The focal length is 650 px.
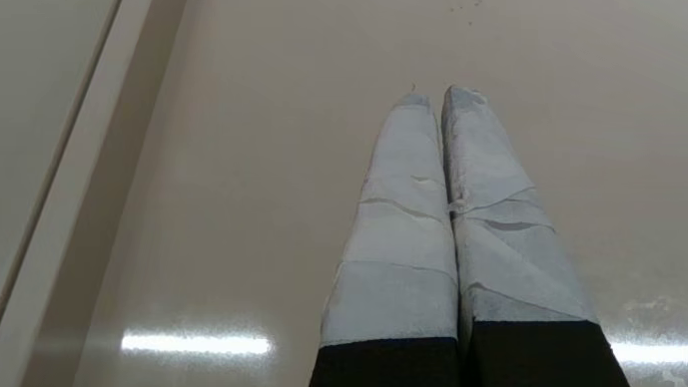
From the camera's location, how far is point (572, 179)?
0.24 m

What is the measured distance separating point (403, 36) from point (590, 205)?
11.4 centimetres

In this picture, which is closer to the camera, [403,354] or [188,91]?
[403,354]

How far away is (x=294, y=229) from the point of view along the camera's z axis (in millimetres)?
247

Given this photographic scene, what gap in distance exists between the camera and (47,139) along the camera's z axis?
0.25 meters

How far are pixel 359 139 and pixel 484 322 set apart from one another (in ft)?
0.61

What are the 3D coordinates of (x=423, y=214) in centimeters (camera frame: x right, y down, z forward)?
(1.2, 0.3, 9.6)

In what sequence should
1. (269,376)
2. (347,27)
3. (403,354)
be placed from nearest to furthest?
(403,354) → (269,376) → (347,27)

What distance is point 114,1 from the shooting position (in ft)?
0.91

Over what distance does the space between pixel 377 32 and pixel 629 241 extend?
142 mm

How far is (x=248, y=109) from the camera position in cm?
28.0

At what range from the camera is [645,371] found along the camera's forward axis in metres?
0.20

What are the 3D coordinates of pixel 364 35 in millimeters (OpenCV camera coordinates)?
(10, -73, 293)

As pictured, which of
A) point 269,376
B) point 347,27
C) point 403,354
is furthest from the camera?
point 347,27

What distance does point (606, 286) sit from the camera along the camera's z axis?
21.9 cm

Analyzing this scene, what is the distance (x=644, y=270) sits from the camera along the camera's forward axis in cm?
21.9

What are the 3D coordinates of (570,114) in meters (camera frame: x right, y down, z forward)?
(0.092, -0.032, 0.256)

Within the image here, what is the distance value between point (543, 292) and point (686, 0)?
9.99 inches

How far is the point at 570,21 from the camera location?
0.28m

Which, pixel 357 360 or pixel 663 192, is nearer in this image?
pixel 357 360

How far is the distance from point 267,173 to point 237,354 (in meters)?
0.07
